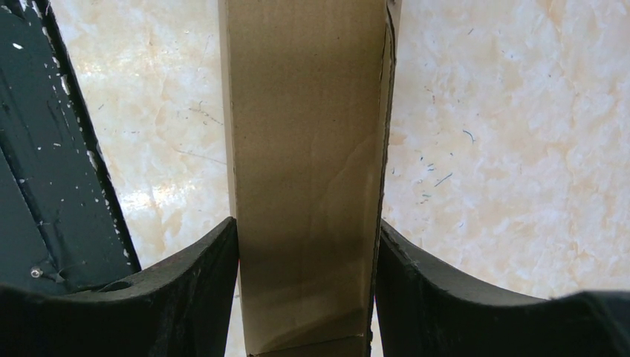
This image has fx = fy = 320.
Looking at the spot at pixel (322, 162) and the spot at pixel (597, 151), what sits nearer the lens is the spot at pixel (322, 162).
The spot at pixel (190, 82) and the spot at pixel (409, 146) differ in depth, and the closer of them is the spot at pixel (190, 82).
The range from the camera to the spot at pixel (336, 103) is 0.122 meters.
